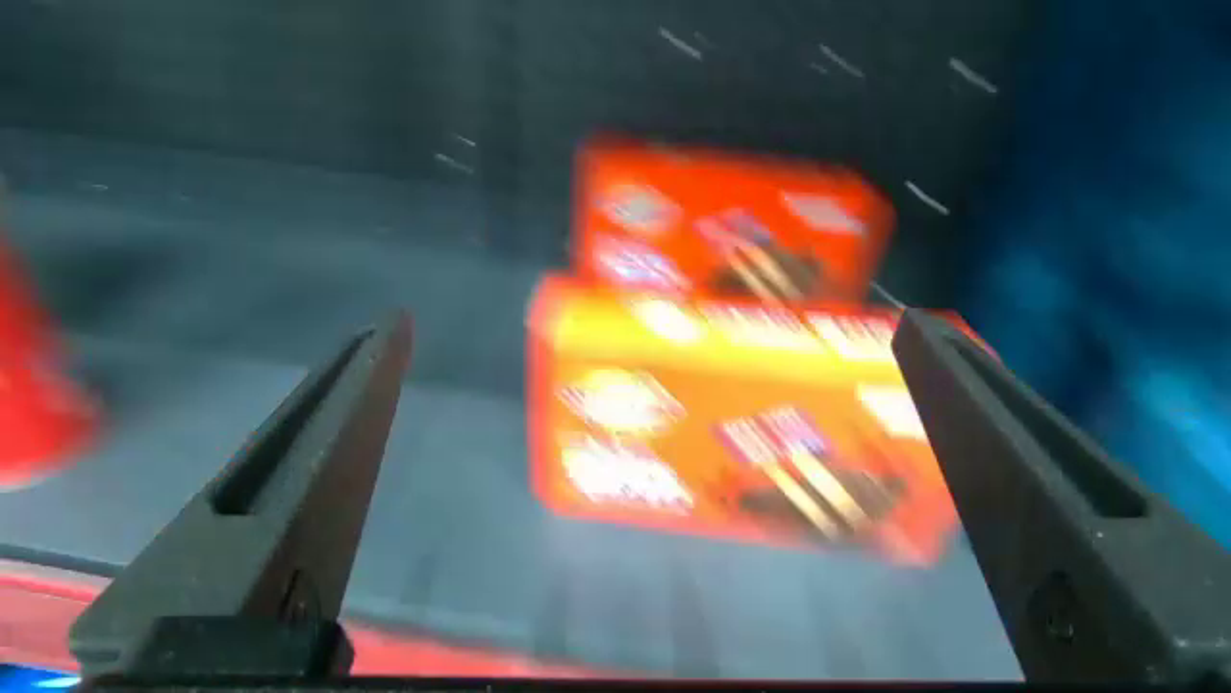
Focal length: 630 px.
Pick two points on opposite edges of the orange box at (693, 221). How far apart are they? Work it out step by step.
Actual size ~ 23.3 cm
Edge pixels: (575, 208), (884, 242)
Size in pixels = sqrt((884 - 575)**2 + (242 - 208)**2) = 311 px
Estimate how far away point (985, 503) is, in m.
0.093
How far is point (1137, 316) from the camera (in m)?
0.277
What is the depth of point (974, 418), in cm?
9.7
